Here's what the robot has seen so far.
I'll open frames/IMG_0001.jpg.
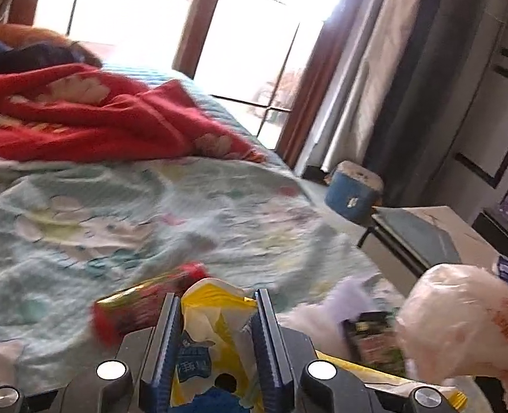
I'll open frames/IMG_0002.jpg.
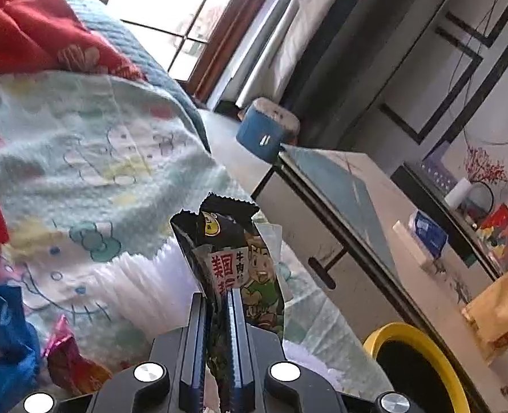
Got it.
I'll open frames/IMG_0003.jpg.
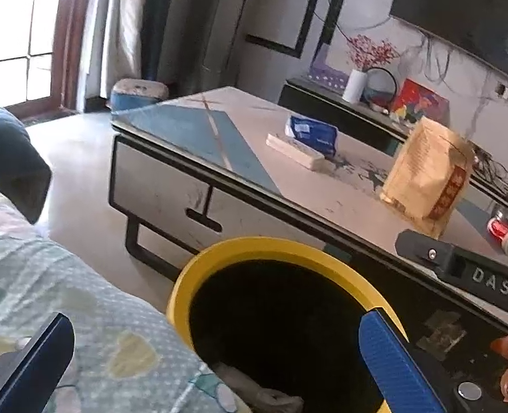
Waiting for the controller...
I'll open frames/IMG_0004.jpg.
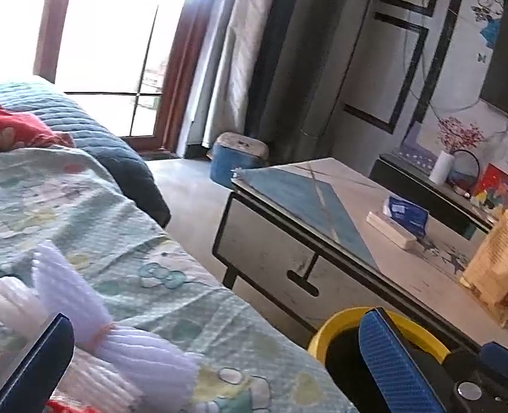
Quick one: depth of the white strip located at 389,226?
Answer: Roughly 952 mm from the viewpoint.
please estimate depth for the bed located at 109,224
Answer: Somewhere near 364 mm.
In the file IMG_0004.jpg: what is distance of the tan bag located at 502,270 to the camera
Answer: Its depth is about 722 mm.
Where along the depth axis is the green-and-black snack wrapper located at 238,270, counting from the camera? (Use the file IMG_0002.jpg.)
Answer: Maybe 128 mm.
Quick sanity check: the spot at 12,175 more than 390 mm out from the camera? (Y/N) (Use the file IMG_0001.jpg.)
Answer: N
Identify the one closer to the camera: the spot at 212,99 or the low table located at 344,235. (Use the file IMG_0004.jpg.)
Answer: It's the low table located at 344,235.
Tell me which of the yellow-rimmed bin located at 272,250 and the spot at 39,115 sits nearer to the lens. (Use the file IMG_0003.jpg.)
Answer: I'd say the yellow-rimmed bin located at 272,250.
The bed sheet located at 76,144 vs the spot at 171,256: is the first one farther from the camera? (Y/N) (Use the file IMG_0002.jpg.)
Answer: Y
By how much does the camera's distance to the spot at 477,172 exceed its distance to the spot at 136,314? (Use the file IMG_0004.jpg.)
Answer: About 1641 mm further away.
